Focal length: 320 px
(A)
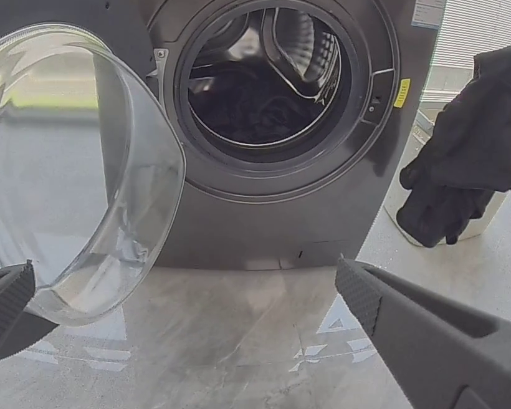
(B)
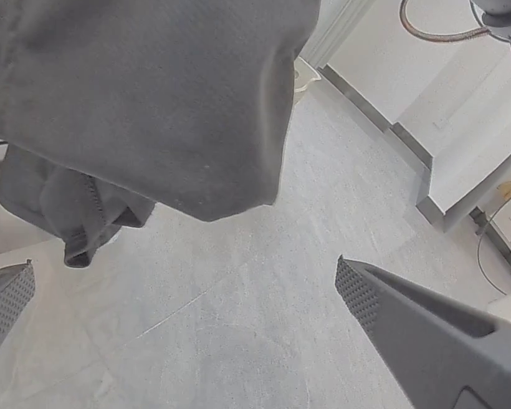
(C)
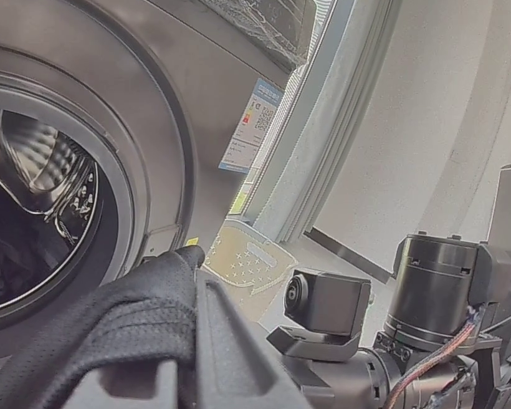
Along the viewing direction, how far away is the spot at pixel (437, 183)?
225.1 centimetres
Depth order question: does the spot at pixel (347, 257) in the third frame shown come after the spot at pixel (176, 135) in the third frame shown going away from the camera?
yes
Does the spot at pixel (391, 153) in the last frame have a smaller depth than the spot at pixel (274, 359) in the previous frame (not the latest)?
no
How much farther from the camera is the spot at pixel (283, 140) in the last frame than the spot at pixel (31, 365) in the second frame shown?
171.2 centimetres
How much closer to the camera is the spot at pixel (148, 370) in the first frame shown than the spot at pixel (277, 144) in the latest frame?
153.3 centimetres
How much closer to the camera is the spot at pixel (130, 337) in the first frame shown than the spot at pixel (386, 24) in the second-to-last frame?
143.9 centimetres
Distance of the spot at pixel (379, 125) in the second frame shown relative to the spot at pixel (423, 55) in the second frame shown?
60.9 centimetres
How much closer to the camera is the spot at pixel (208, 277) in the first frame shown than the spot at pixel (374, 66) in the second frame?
145.7 centimetres
